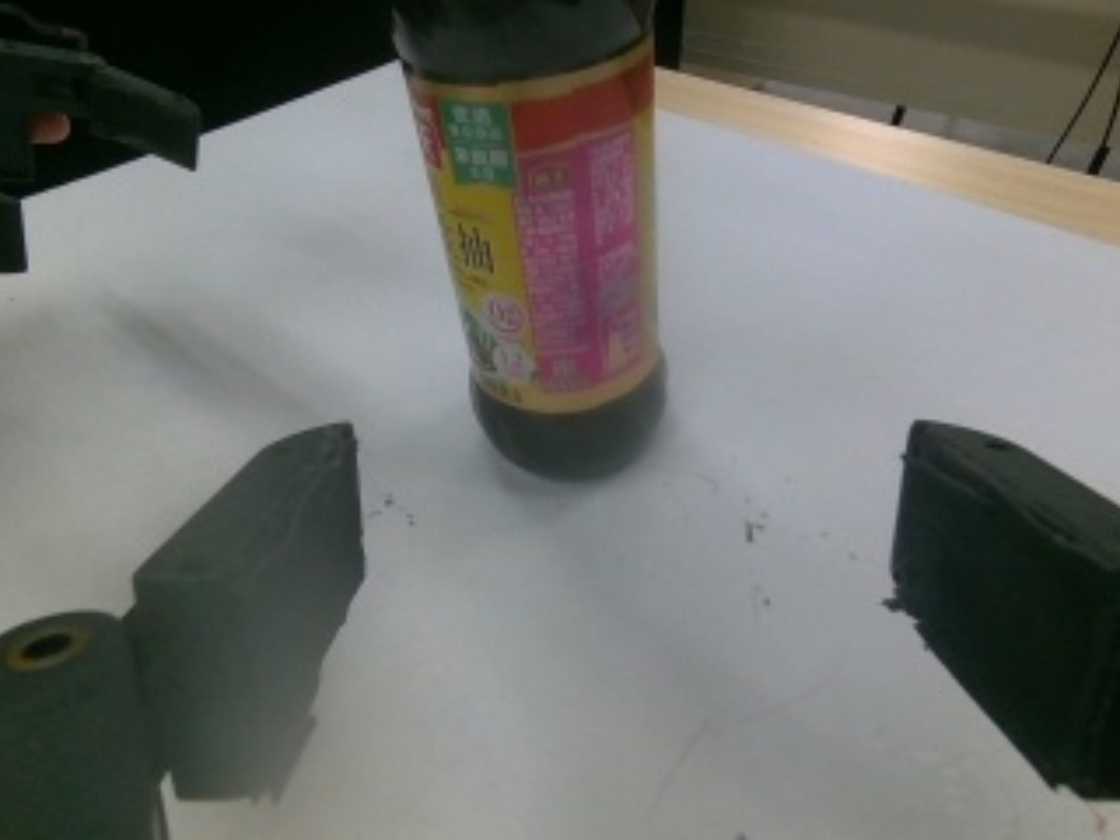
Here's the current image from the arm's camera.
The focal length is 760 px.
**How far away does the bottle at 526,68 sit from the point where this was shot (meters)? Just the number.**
0.160

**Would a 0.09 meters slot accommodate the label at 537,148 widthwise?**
yep

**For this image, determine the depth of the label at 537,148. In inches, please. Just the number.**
6.7

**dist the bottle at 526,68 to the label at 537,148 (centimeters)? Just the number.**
1.7

